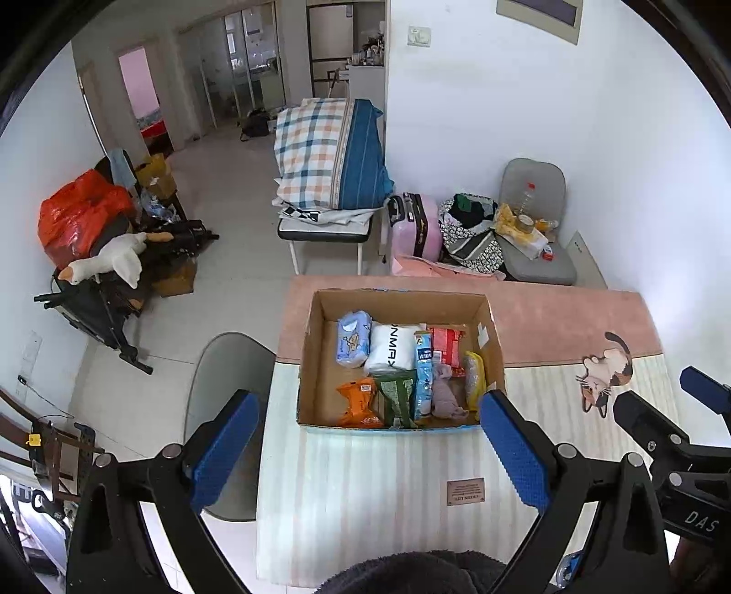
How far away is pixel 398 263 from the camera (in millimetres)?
1203

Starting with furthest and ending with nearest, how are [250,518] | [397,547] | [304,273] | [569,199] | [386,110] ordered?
[304,273] → [569,199] → [386,110] → [250,518] → [397,547]

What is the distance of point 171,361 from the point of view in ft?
4.287

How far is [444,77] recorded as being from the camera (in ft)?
2.690

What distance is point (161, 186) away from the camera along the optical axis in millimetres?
1432

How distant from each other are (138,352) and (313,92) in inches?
134.08

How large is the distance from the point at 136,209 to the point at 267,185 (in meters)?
1.196

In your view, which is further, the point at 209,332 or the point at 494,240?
the point at 209,332

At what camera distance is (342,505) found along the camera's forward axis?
40.9 cm

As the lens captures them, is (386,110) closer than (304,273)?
Yes

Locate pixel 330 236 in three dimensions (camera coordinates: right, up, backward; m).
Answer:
(-0.167, 0.332, -1.233)

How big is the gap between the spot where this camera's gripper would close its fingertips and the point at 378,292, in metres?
0.406

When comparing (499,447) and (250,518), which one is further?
(250,518)

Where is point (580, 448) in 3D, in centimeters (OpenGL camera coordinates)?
(47.8, -31.0, -43.3)

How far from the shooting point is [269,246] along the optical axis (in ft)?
5.835

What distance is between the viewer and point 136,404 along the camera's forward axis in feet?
3.751

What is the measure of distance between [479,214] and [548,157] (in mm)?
495

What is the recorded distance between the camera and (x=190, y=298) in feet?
5.068

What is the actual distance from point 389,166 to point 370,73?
1.285m

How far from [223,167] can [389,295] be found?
3037mm

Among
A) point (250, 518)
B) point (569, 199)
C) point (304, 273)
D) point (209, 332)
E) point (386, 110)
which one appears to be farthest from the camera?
point (304, 273)

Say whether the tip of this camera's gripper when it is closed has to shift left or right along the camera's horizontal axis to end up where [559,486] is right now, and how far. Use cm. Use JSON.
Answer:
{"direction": "right", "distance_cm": 5.4}

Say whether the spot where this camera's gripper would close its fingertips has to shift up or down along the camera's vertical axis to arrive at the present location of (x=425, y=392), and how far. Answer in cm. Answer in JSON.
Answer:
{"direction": "down", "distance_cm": 11.3}

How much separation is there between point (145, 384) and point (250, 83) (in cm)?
390.0

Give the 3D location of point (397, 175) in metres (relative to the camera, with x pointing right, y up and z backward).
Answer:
(0.149, 0.662, -1.258)

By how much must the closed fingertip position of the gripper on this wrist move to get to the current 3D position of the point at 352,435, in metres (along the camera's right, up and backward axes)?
(-0.025, -0.187, -0.332)

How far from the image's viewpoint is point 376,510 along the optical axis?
0.404 meters
